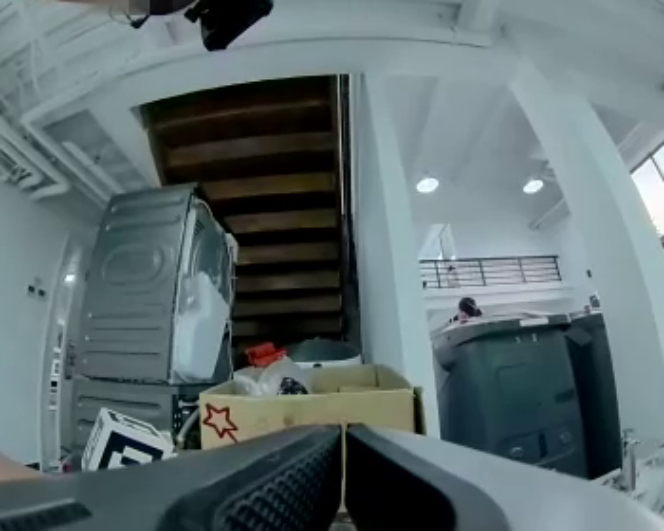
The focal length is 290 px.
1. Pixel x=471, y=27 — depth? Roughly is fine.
4 feet
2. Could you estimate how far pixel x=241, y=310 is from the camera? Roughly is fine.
8 feet
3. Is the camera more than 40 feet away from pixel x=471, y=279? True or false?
false
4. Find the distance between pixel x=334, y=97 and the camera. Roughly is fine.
5 feet
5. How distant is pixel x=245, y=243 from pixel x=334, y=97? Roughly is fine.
4 feet
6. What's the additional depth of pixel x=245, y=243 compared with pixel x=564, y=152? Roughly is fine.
4 feet
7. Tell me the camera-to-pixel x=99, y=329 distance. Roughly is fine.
3 feet
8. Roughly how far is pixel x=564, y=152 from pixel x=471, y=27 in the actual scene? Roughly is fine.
3 feet
